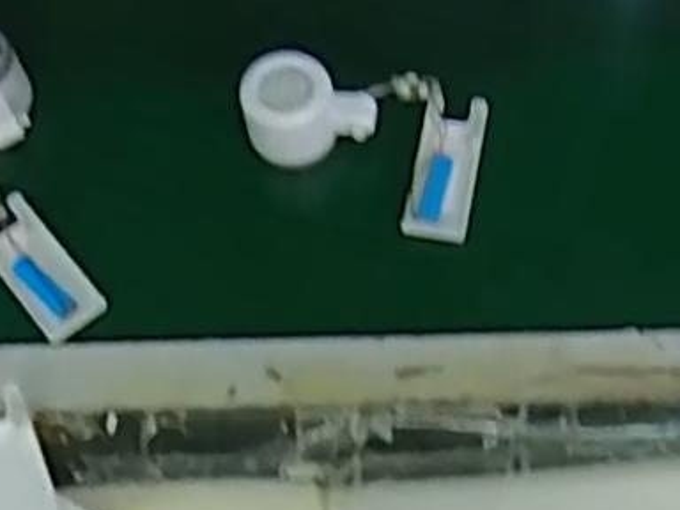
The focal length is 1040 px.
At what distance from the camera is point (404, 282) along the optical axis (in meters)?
0.640

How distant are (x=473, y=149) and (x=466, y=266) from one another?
8.4cm

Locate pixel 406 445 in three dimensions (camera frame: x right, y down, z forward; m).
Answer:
(0.038, 0.108, 0.594)

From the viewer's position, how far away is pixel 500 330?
2.064 feet

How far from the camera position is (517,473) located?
579 mm

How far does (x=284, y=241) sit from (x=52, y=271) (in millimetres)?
143

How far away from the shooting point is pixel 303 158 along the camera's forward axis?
0.668 m

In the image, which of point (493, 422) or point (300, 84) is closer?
point (493, 422)

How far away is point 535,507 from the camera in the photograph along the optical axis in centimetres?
56.4

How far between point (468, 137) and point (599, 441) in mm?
217

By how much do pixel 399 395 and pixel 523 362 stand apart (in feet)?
0.248

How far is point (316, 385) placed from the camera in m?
0.614

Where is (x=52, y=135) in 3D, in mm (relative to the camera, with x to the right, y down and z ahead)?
(-193, -81, 712)

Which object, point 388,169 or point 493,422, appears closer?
point 493,422

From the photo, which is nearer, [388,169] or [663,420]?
[663,420]

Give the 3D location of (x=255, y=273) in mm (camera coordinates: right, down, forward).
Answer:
(-52, 11, 649)

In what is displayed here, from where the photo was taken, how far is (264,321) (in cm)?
63.9

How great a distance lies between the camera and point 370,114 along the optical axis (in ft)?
2.193

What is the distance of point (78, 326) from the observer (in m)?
0.638

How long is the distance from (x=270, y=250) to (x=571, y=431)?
0.214 metres

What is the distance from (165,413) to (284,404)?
0.069m
